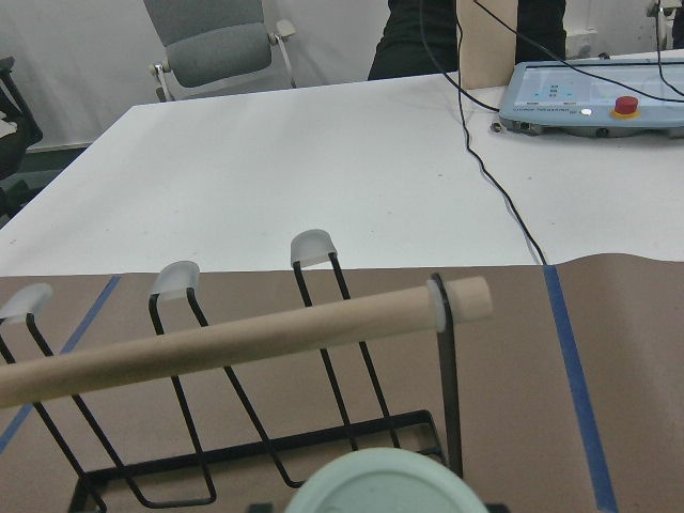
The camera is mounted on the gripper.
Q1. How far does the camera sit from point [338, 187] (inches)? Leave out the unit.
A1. 29.6

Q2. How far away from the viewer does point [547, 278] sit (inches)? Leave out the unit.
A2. 15.6

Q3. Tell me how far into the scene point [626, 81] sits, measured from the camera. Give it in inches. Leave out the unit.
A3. 30.8

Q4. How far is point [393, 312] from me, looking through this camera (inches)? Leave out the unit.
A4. 6.2

